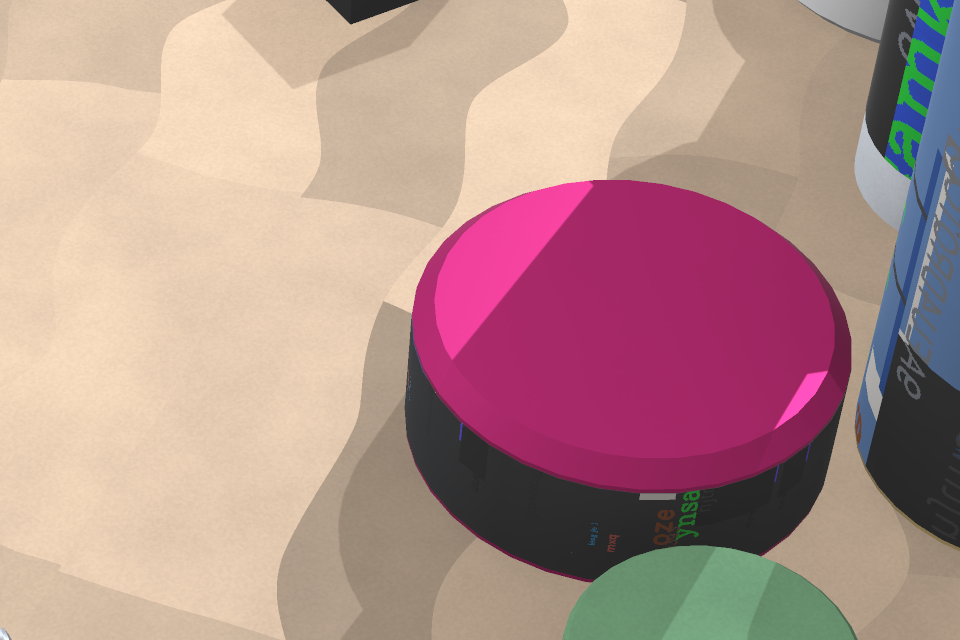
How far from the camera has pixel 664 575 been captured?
47.7 cm

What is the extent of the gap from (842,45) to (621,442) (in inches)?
7.17

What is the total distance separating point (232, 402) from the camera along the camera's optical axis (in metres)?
0.540

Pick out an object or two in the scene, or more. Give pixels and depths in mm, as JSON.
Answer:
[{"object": "can", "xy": [623, 376], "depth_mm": 503}]

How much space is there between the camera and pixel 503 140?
1.984ft

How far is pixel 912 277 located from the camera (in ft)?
1.632

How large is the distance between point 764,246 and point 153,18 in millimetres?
172

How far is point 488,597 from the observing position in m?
0.508

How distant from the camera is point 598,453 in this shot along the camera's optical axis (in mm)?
489

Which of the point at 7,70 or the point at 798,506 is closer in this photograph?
the point at 798,506

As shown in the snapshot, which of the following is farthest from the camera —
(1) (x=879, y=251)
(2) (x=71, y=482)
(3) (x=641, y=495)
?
(1) (x=879, y=251)

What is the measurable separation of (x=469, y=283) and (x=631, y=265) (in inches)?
1.28

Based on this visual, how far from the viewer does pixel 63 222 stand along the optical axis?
1.885 feet

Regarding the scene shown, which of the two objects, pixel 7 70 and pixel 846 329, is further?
pixel 7 70

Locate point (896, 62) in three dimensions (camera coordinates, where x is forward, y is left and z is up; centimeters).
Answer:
(57.2, -8.8, 5.5)

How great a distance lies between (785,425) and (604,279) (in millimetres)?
49

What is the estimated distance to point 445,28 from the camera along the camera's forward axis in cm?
63.3

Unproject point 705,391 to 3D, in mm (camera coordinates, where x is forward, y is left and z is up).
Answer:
(502, -42, -13)
